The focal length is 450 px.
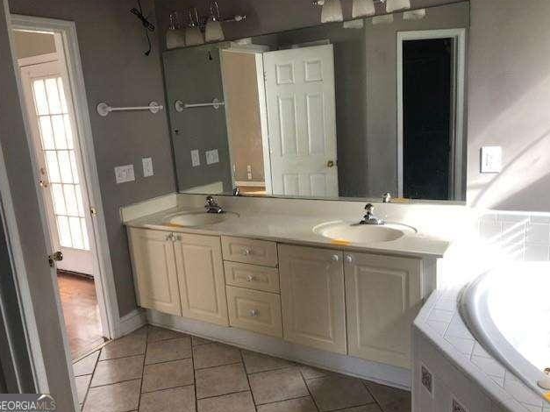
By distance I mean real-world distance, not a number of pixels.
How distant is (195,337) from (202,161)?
1.22 meters

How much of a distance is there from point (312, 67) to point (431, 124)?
2.49 feet

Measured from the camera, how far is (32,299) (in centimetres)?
142

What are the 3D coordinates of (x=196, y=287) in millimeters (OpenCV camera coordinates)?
(-482, 506, 2789)

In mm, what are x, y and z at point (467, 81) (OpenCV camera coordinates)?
(944, -610, 2219)

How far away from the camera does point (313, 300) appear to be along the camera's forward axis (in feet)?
7.78

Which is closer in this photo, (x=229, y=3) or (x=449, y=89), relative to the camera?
(x=449, y=89)

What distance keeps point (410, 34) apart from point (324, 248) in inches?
47.0

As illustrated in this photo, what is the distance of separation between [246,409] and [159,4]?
262cm

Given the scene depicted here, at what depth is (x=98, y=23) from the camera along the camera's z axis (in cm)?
279

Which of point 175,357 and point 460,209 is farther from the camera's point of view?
point 175,357

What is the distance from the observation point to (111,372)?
2653mm

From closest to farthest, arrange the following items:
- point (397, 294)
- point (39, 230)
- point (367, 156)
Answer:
point (39, 230) < point (397, 294) < point (367, 156)

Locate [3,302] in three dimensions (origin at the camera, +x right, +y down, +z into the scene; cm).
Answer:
(-67, 24, 111)

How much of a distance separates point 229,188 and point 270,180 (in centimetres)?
36

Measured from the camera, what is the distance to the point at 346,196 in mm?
2707

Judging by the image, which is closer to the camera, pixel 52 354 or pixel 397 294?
pixel 52 354

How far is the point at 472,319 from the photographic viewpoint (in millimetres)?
1668

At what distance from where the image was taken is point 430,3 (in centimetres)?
225

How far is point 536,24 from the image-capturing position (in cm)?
203

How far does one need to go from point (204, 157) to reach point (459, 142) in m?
1.72

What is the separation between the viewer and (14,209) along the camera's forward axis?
128 cm

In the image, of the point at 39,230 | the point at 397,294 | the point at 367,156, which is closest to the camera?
the point at 39,230
